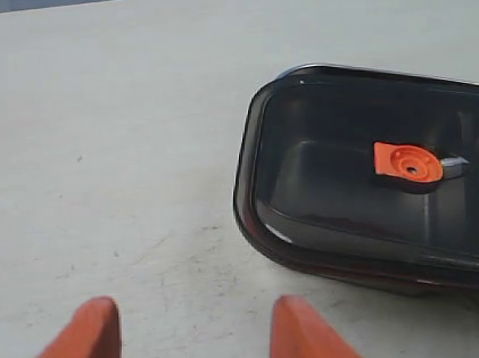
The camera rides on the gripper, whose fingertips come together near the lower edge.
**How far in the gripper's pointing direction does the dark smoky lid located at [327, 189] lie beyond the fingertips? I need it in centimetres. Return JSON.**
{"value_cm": 27.9}

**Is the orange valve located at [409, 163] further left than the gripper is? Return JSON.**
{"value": false}

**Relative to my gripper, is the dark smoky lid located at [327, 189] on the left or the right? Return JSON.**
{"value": "right"}

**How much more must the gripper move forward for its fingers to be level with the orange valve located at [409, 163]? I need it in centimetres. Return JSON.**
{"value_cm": 26.9}

